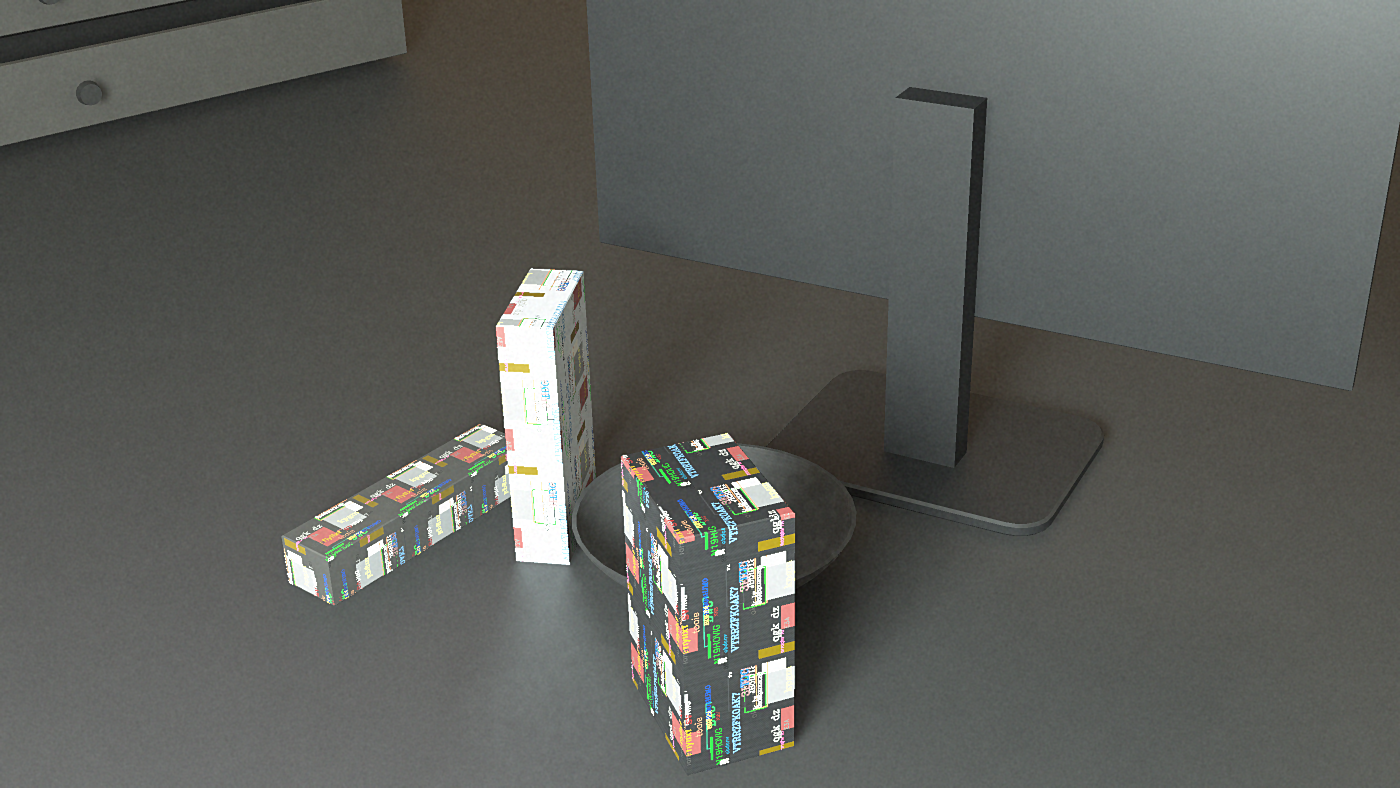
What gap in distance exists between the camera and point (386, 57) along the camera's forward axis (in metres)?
2.146

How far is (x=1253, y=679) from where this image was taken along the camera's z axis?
1032 mm

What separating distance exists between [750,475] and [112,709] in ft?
1.367

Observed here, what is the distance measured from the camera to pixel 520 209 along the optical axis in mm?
1720

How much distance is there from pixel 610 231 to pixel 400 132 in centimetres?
68.0

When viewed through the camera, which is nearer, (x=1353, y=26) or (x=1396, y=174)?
(x=1353, y=26)

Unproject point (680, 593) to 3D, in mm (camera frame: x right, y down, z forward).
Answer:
(-10, 106, 908)

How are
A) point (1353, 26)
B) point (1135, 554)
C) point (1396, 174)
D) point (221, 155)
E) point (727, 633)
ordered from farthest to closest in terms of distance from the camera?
point (221, 155), point (1396, 174), point (1135, 554), point (1353, 26), point (727, 633)

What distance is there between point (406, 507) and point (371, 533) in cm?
3.5

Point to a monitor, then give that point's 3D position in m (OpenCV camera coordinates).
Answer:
(1010, 198), at (0.209, -0.132, 1.154)

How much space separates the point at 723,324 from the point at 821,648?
467 mm

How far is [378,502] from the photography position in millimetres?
1161

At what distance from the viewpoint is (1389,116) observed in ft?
3.325

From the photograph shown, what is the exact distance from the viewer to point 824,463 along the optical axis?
1248 millimetres

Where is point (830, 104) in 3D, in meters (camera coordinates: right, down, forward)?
(0.090, -0.201, 1.189)

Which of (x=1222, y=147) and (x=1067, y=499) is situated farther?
(x=1067, y=499)

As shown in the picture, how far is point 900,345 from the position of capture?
121.5cm

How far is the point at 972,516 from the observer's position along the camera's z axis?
1.183m
